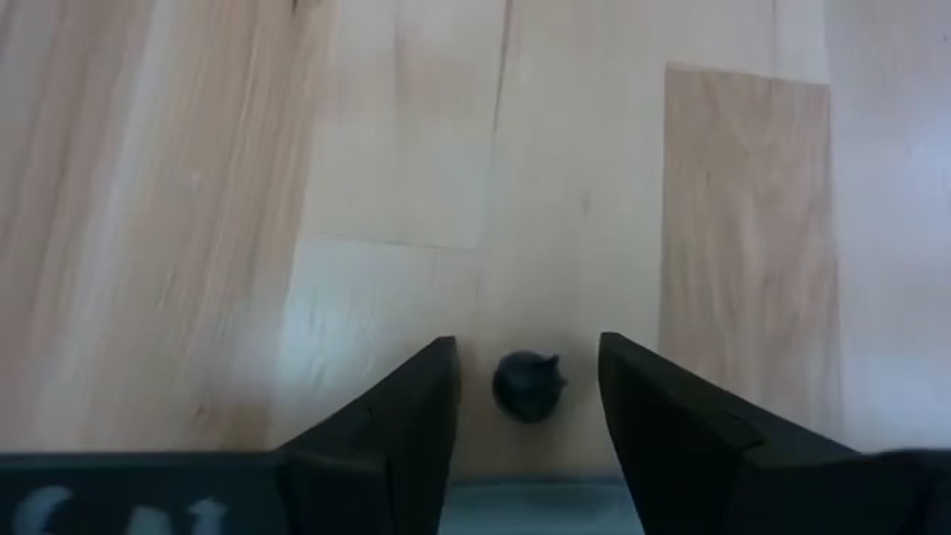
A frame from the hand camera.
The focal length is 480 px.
Planning a pinch grasp on the tiny dark cherry: how wide is it? Use metres. Answer: Maybe 0.016 metres.
Along the viewing direction, how far away is the tiny dark cherry? Use metres. Answer: The camera is 0.104 metres from the tiny dark cherry.
